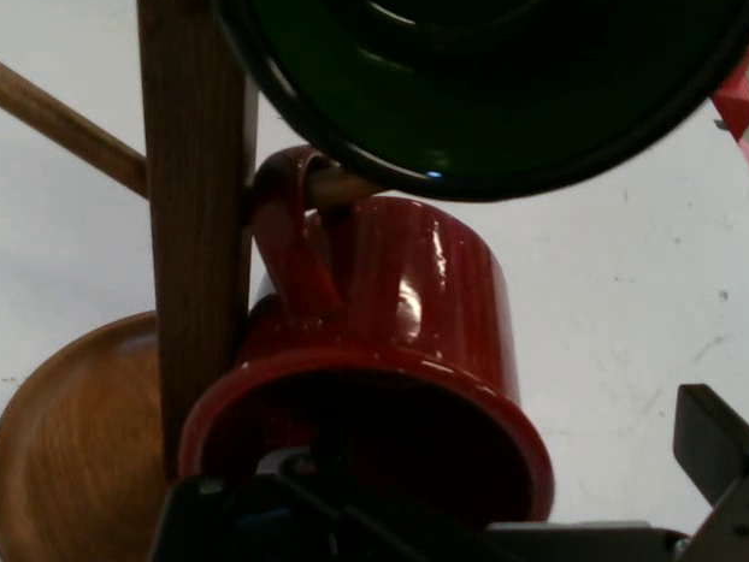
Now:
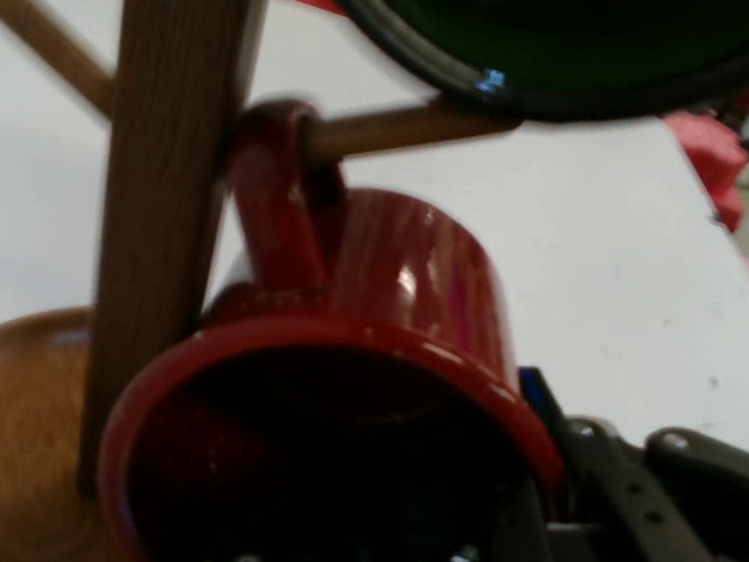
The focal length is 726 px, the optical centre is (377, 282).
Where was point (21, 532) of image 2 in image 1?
[126, 514]
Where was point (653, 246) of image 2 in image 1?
[661, 163]
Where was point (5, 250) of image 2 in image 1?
[65, 265]
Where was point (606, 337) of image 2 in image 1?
[616, 265]
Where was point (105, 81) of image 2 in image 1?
[137, 165]
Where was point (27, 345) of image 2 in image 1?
[101, 354]
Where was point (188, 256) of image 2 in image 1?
[227, 295]
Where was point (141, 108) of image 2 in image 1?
[172, 193]
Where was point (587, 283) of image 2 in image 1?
[596, 213]
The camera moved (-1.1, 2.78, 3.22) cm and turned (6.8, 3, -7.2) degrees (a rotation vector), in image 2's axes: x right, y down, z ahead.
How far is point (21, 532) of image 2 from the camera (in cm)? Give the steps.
Same point in image 1: (126, 514)
Lens distortion: small
With the camera's turn undone = (126, 514) rotated by (-6.8, -3, 7.2) degrees = (35, 580)
Disparity in y = 580 - 532 = 48 px
Pixels from centre = 580 - 282 = 298 px
Depth = (focal length * move down - pixels from centre * move ahead) / disparity = (726 * 2.78 - 298 * 3.22) / 48 = (2018.28 - 959.56) / 48 = 1058.72 / 48 = 22.1 cm
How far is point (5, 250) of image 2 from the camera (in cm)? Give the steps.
Same point in image 1: (65, 265)
Lens distortion: small
With the camera's turn undone = (65, 265) rotated by (-6.8, -3, 7.2) degrees = (18, 309)
Disparity in y = 309 - 250 = 59 px
Pixels from centre = 309 - 282 = 27 px
Depth = (focal length * move down - pixels from centre * move ahead) / disparity = (726 * 2.78 - 27 * 3.22) / 59 = (2018.28 - 86.94) / 59 = 1931.34 / 59 = 32.7 cm
